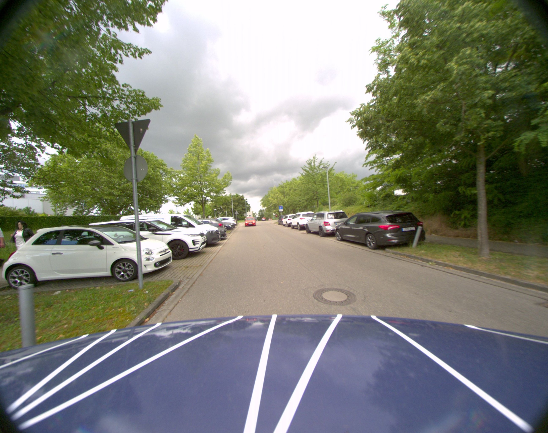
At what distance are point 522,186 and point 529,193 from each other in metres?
0.54

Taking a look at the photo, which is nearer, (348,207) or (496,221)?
(496,221)

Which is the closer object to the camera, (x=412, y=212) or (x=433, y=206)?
(x=433, y=206)

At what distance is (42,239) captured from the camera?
15.9 feet

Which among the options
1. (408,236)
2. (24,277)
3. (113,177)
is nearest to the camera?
(24,277)

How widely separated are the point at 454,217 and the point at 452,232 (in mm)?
877

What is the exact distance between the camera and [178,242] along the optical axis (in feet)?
23.9

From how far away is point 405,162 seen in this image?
619cm

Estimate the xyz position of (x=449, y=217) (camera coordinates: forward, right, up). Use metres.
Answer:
(9.25, 8.39, 0.07)

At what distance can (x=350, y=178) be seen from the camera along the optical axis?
71.9 metres

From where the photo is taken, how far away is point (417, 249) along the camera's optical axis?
21.0 feet

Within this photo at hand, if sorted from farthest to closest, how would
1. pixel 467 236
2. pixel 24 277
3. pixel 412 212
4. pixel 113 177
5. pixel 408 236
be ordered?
pixel 113 177, pixel 412 212, pixel 467 236, pixel 408 236, pixel 24 277

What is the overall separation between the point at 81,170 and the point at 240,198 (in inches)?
2156

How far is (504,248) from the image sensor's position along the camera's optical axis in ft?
20.2

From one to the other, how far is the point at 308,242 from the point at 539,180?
346 inches

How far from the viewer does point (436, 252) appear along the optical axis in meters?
6.21

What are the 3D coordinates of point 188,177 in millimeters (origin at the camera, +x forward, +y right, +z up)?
(17753, -7974, 3781)

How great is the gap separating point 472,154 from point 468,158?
1.23ft

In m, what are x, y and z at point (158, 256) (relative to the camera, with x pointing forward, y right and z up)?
(5.47, -3.33, -1.08)

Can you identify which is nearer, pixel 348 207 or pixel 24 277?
pixel 24 277

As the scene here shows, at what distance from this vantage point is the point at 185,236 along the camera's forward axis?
746 centimetres

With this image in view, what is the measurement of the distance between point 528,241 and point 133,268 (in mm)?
11270

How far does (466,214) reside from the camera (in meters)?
8.22
